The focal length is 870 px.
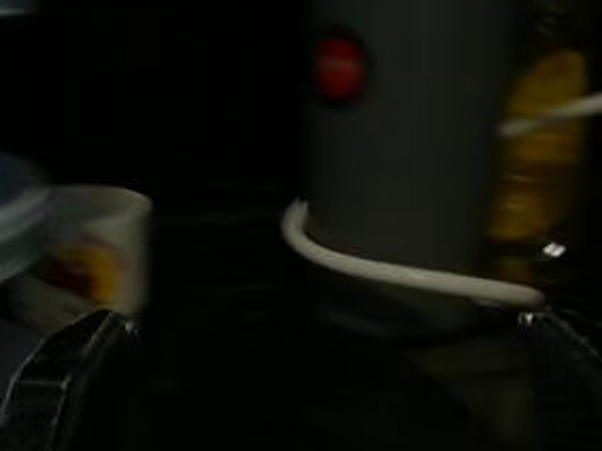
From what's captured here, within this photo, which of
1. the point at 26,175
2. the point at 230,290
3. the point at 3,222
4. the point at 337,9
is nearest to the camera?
the point at 3,222

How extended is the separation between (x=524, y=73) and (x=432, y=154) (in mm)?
140

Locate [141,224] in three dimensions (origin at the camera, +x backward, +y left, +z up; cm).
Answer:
(-47.5, 8.8, 0.1)

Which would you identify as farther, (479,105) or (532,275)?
(532,275)

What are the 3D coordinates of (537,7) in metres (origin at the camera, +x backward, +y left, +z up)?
(-0.562, -0.151, 0.140)

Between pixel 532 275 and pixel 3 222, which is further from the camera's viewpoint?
pixel 532 275

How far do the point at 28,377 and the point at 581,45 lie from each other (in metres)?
0.56

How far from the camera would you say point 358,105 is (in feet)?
1.57

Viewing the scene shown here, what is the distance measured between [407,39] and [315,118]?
7.1 centimetres

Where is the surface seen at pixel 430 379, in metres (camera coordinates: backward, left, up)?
(-0.467, -0.070, -0.083)

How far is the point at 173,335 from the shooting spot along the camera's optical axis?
19.97 inches

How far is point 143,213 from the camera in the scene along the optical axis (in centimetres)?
47.5

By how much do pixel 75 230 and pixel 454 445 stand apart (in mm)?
218

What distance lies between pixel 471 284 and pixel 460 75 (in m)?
0.11

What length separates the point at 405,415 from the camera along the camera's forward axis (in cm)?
43.0

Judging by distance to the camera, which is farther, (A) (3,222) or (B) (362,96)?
(B) (362,96)

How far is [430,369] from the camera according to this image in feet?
1.68

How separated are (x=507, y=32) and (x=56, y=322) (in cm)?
29.6

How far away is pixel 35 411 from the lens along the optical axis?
0.08m

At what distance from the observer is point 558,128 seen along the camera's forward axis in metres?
0.59

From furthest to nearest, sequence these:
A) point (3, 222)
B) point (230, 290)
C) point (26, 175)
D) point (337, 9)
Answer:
point (230, 290)
point (337, 9)
point (26, 175)
point (3, 222)

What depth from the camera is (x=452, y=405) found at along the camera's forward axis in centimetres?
44.3

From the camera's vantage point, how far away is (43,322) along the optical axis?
46.3cm
